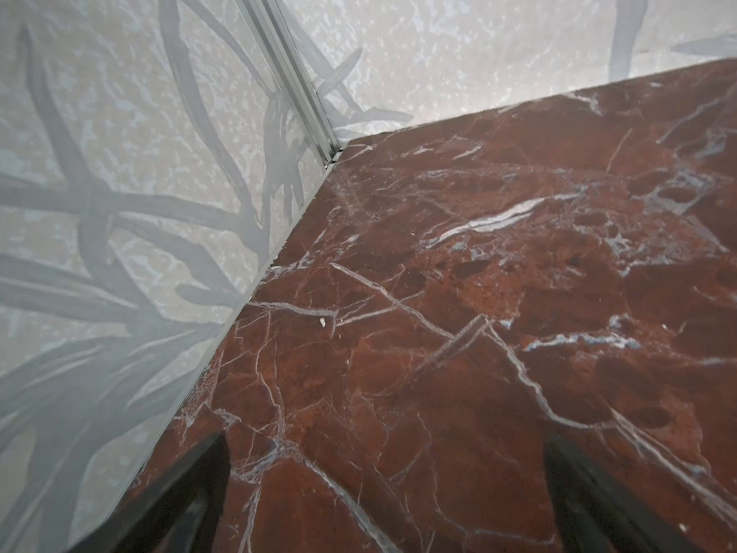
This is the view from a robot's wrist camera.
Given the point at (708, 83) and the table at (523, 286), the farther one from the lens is the point at (708, 83).
